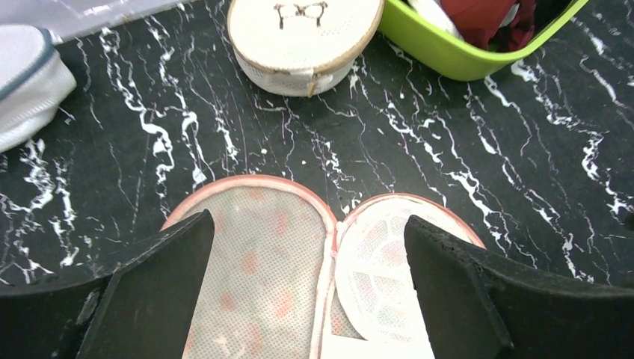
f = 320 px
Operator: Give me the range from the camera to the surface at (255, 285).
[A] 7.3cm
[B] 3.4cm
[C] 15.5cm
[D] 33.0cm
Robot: D
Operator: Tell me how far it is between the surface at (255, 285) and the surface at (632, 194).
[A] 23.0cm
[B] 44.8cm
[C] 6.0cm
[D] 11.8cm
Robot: B
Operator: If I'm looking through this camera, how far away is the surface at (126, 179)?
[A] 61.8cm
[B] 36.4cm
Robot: B
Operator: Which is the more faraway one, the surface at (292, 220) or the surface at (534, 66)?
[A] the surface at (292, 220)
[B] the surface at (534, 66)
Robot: B
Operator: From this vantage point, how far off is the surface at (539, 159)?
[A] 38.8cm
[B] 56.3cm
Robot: A
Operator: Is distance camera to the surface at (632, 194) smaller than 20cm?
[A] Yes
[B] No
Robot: B
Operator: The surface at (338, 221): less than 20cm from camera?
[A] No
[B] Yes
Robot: A
